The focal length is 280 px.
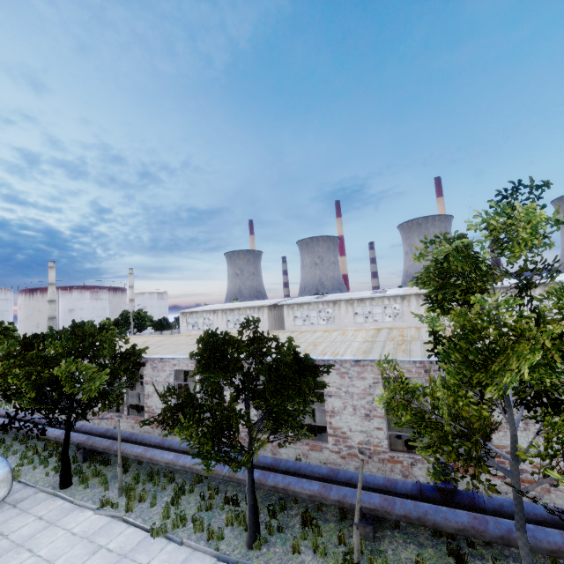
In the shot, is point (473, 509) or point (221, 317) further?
point (221, 317)

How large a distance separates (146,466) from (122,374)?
16.3ft

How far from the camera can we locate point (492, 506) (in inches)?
332

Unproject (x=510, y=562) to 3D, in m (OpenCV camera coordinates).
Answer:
(6.36, 7.80, 7.84)

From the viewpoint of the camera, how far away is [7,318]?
6944 cm

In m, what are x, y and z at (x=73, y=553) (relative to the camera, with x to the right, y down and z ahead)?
(-6.81, 8.89, 9.22)

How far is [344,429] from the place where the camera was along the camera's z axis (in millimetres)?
12617

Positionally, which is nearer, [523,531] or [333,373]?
[523,531]

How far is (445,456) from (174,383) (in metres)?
14.8

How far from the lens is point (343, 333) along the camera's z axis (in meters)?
17.5

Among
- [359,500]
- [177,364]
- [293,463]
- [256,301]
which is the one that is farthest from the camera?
[256,301]

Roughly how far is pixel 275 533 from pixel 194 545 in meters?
2.63

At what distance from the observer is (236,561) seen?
27.5 feet

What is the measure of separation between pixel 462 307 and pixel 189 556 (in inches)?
438

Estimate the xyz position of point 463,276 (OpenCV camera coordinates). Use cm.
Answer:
(462, -15, 720)

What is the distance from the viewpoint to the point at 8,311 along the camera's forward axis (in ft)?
229

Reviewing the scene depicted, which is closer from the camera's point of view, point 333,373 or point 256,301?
point 333,373

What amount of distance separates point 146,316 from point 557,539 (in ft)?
250

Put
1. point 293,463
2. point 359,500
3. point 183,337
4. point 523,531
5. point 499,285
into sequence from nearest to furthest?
point 523,531 → point 359,500 → point 293,463 → point 183,337 → point 499,285

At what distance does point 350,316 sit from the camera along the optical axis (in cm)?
3475

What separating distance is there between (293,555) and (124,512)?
22.9 ft

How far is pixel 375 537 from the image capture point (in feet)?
29.6

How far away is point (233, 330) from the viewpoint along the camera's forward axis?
1654 inches
